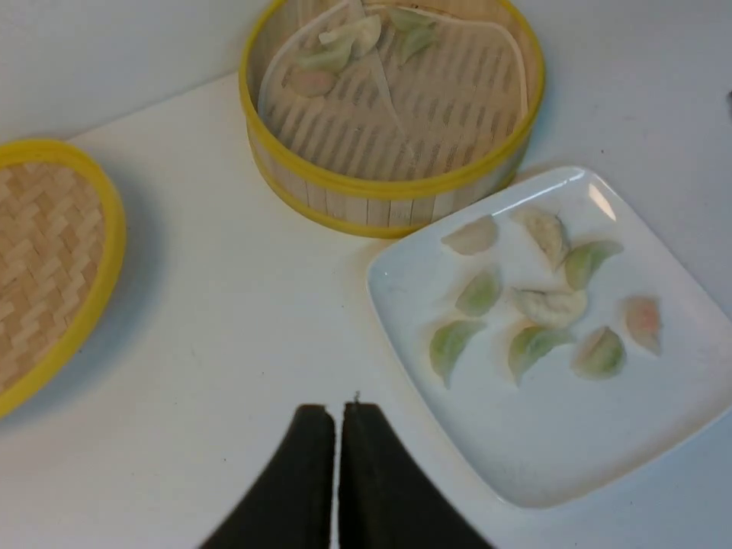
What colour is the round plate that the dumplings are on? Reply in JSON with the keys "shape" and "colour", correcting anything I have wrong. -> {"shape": "rectangular, not round", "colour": "white"}
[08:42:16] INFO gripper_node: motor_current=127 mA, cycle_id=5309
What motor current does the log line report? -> The log line reports a motor current of 127 mA.
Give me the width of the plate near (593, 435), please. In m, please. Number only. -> 0.229
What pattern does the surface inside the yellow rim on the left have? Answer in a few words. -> A woven basket pattern
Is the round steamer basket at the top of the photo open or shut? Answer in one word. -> Open
